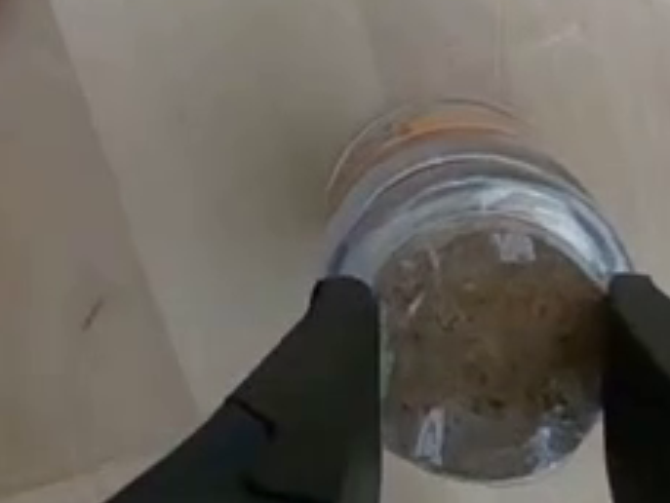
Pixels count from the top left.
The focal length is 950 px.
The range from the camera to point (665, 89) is 6 inches.
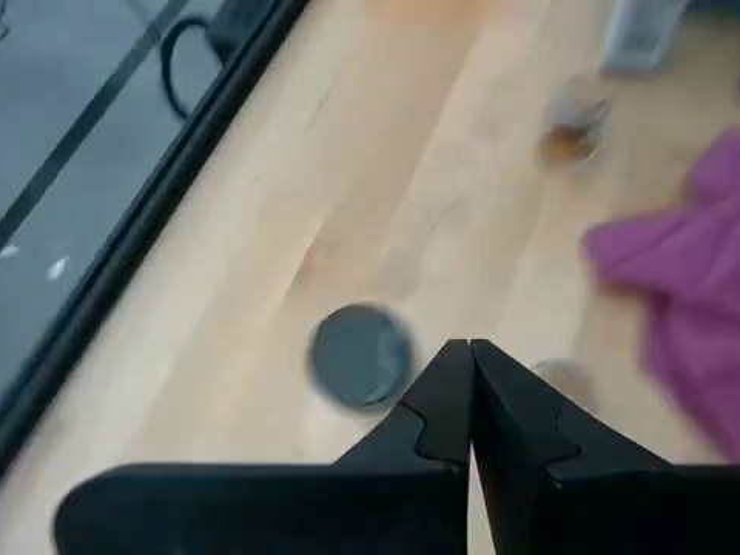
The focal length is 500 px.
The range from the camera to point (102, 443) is 13 inches.
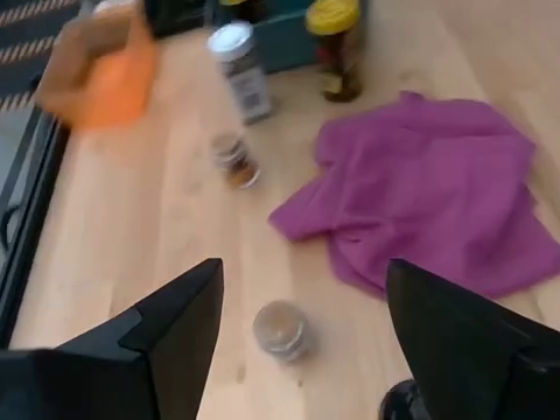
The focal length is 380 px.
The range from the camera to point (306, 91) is 19 inches.
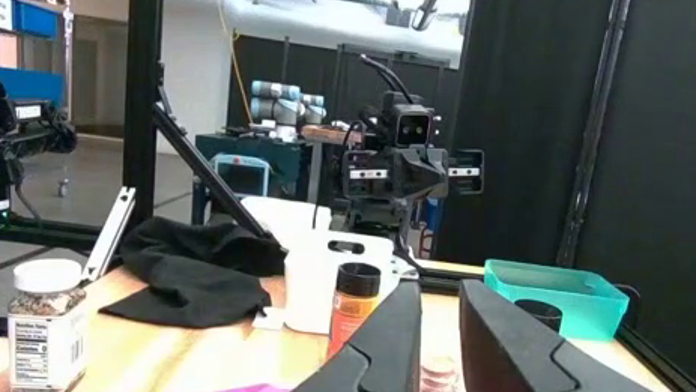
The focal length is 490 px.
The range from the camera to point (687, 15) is 49 inches.
